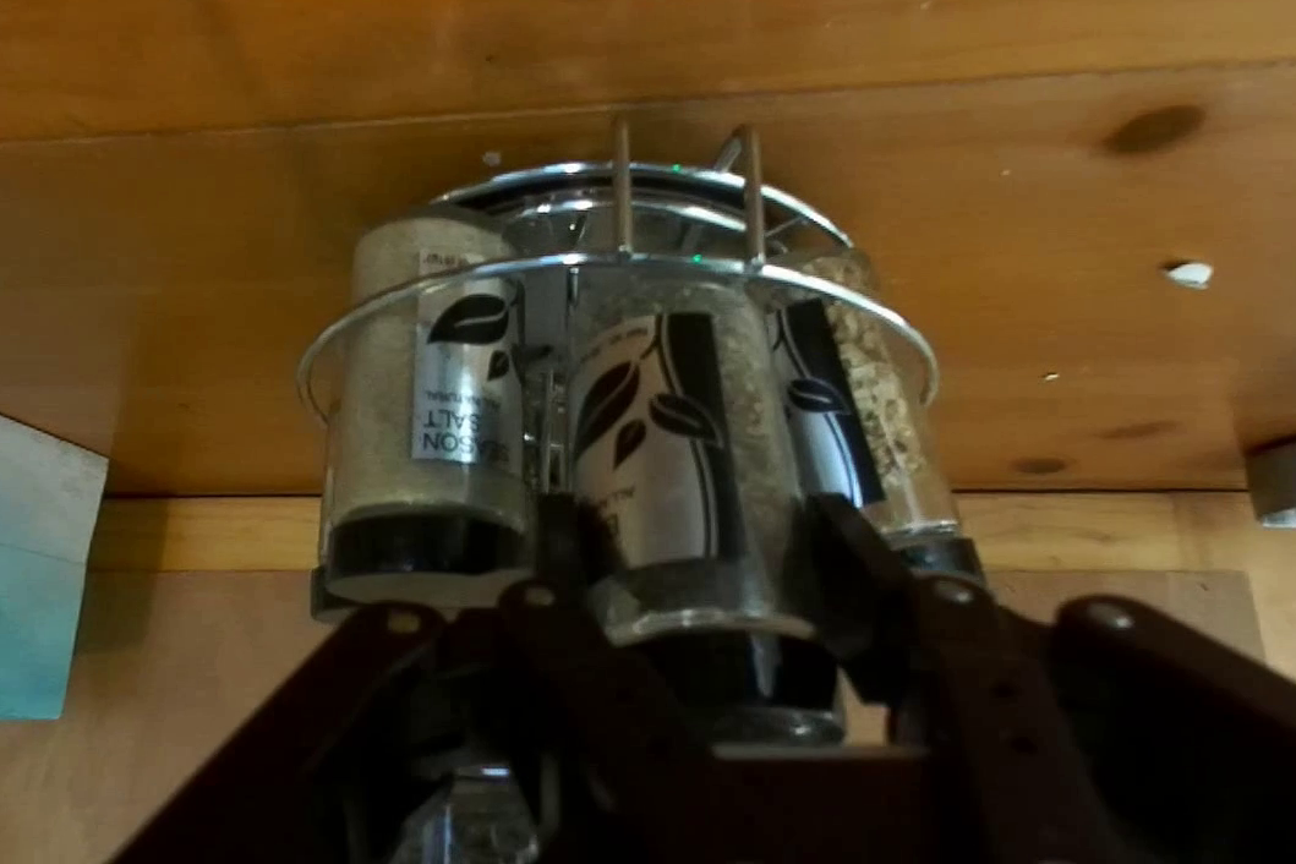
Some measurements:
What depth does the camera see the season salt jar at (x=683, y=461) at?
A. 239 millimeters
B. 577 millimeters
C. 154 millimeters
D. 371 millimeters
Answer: C. 154 millimeters
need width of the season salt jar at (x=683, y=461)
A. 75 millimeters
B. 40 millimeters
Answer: B. 40 millimeters
